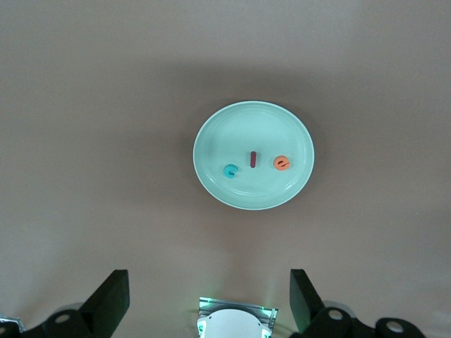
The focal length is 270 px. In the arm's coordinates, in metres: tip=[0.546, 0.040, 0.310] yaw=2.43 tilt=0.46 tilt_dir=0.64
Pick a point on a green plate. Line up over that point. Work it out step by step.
Green plate: at (246, 127)
Where the gripper would land: (240, 112)
Error right in the image ≈ 0.011 m
Error up in the image ≈ -0.025 m
Image right, in the arm's axes = (cos(yaw), sin(yaw)) = (cos(2.43), sin(2.43)) = (-0.757, 0.653)
Image up, in the arm's axes = (-sin(yaw), cos(yaw)) = (-0.653, -0.757)
Move = error right × image right + error up × image up = 0.011 × (-0.757, 0.653) + (-0.025) × (-0.653, -0.757) = (0.008, 0.026) m
Target = tip + move = (0.546, 0.040) + (0.008, 0.026) = (0.554, 0.066) m
Distance to move = √(0.008² + 0.026²) = 0.027 m
Already lined up (within 0.02 m)? 0.027 ≥ 0.02, so no
